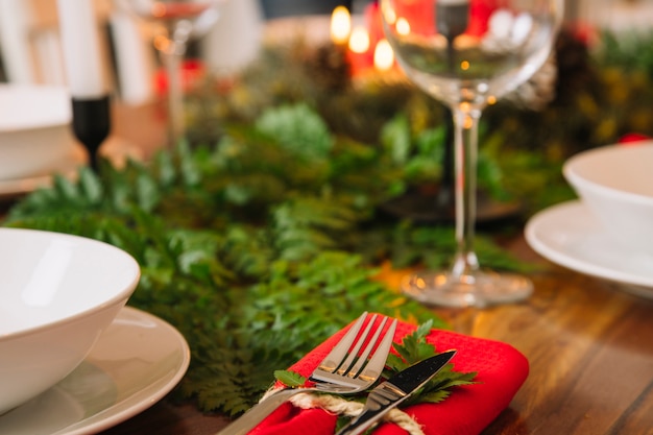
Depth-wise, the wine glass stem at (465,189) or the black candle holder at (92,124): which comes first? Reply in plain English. Checking the wine glass stem at (465,189) against the black candle holder at (92,124), the one with less depth is the wine glass stem.
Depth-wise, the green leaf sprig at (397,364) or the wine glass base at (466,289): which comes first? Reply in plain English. Checking the green leaf sprig at (397,364) against the wine glass base at (466,289), the one with less depth is the green leaf sprig.
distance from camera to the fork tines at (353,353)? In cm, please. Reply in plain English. Measured from the camera, the fork tines at (353,353) is 59.9cm away.
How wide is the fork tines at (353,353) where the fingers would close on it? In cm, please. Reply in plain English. The fork tines at (353,353) is roughly 2.4cm across.
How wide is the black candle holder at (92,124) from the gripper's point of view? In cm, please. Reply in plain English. Side to side, the width of the black candle holder at (92,124) is about 2.6cm.
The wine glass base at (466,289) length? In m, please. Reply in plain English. Tip to tip, the wine glass base at (466,289) measures about 0.078m.
